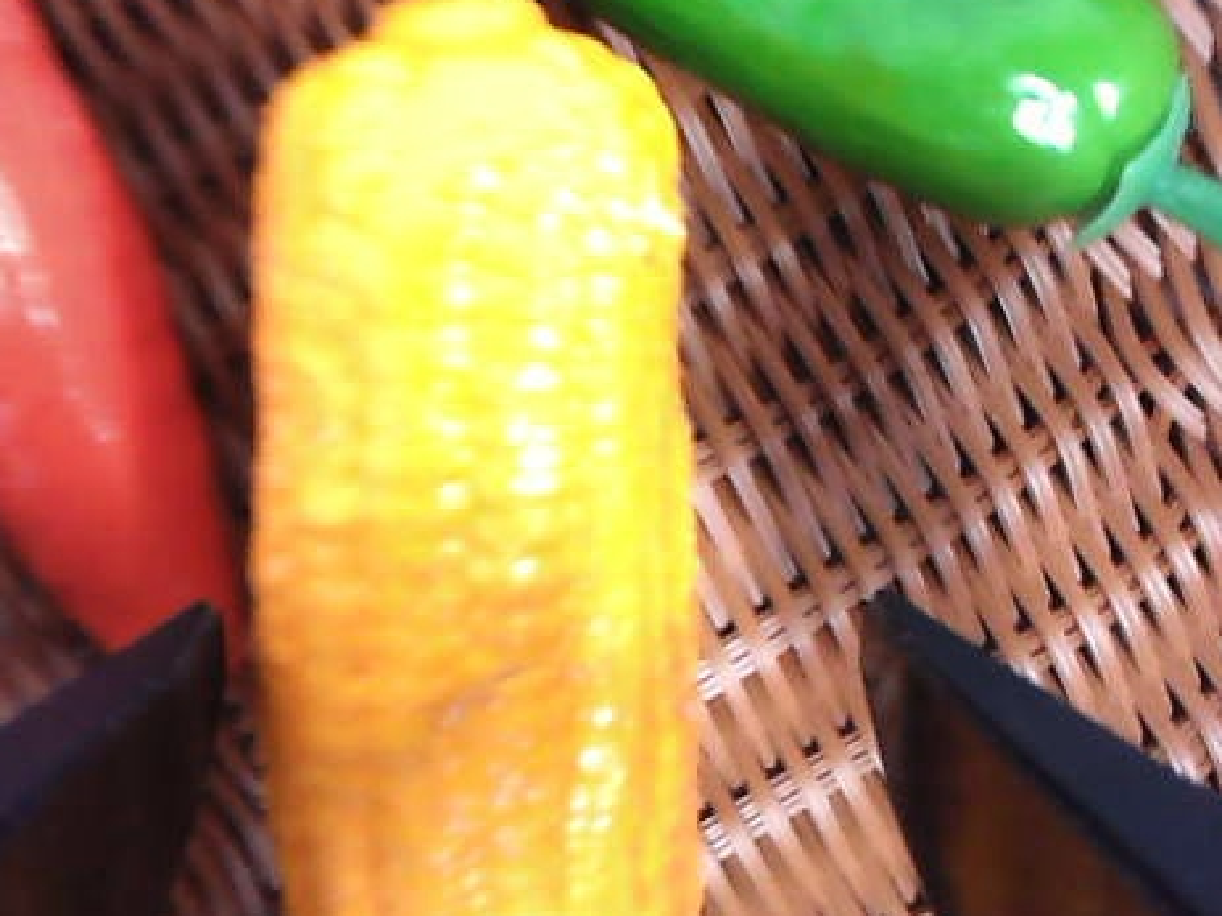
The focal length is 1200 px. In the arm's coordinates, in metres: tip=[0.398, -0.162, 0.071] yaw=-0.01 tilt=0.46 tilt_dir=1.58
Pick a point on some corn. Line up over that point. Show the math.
Corn: at (473, 500)
Where the gripper would land: (557, 630)
Offset right in the picture ~ -0.007 m
Offset up in the picture ~ 0.013 m
Picture right, in the arm's axes = (cos(yaw), sin(yaw)) = (cos(-0.01), sin(-0.01)) = (1.000, -0.010)
Picture up, in the arm's axes = (-sin(yaw), cos(yaw)) = (0.010, 1.000)
Move = offset right * picture right + offset up * picture up = -0.007 * (1.000, -0.010) + 0.013 * (0.010, 1.000) = (-0.007, 0.013) m
Goal = tip + move = (0.398, -0.162) + (-0.007, 0.013) = (0.391, -0.149) m
Length of the move = sqrt((-0.007)**2 + 0.013**2) = 0.015 m
Lined up already (within 0.02 m)? 0.015 < 0.02, so yes
